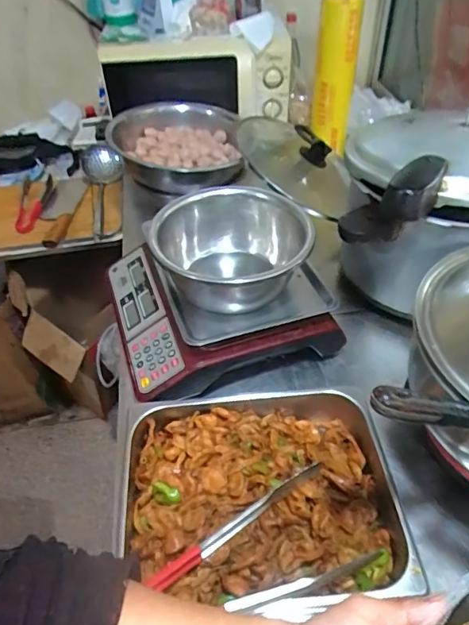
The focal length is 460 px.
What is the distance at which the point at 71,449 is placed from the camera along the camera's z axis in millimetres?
1571

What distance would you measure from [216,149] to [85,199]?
41.1 centimetres

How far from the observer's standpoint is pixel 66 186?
131.0cm

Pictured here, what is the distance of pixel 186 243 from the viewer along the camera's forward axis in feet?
2.472

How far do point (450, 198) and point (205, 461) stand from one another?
47.0 cm

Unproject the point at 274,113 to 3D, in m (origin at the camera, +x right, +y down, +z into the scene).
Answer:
(0.105, -0.520, 1.221)

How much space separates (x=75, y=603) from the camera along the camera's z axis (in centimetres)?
28.6

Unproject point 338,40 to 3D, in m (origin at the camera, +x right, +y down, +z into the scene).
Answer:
(0.224, -0.585, 1.013)

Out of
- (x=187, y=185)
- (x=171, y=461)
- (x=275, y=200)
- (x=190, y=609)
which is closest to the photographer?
(x=190, y=609)

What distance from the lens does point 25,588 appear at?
0.924 ft

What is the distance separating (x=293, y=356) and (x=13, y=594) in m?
0.544

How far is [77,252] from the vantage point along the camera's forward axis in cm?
116.6

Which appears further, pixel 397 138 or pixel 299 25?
pixel 299 25

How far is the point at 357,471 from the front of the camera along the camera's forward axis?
593mm

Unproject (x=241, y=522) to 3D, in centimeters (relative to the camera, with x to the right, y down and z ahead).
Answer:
(0.8, 23.2, 50.9)

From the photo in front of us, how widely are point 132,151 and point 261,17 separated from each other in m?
0.455

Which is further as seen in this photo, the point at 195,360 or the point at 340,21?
the point at 340,21

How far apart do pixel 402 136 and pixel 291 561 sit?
25.70 inches

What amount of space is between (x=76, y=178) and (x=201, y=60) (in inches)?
19.50

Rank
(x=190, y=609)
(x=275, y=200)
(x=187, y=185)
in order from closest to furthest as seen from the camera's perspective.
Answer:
(x=190, y=609) < (x=275, y=200) < (x=187, y=185)

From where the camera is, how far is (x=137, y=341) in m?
0.730

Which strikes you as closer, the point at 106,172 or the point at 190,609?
the point at 190,609

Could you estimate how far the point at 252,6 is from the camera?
47.16 inches
